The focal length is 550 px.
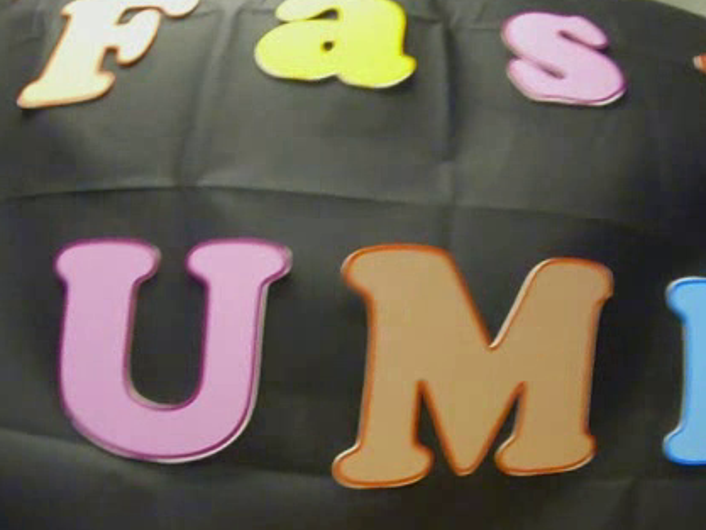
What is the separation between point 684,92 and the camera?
0.689 metres

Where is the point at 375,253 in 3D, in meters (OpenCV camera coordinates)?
(0.023, -0.014, 0.555)

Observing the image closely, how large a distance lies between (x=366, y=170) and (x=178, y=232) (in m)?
0.242

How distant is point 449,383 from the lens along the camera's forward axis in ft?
1.825

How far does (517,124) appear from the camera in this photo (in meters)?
0.676

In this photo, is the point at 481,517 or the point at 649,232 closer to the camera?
the point at 481,517

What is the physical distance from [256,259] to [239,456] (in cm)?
25.1

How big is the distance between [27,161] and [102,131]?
4.85 inches

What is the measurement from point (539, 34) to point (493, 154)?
284 millimetres

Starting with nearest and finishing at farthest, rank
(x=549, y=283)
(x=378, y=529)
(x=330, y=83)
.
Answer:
1. (x=378, y=529)
2. (x=549, y=283)
3. (x=330, y=83)

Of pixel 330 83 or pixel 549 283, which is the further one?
pixel 330 83

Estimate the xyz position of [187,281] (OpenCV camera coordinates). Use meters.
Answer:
(-0.190, 0.019, 0.596)

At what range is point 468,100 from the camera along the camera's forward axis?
0.696 metres

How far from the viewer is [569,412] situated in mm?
558

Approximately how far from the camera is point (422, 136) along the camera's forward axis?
0.673 m

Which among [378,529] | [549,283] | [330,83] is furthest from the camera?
[330,83]

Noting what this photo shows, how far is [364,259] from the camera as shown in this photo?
554 mm

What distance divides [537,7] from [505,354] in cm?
64.6

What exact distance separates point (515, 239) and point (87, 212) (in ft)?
1.745

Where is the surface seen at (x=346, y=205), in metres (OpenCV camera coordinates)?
(-0.007, -0.080, 0.628)

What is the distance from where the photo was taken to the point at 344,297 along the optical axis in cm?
58.6

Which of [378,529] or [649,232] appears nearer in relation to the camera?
[378,529]

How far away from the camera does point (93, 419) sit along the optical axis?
1.801ft
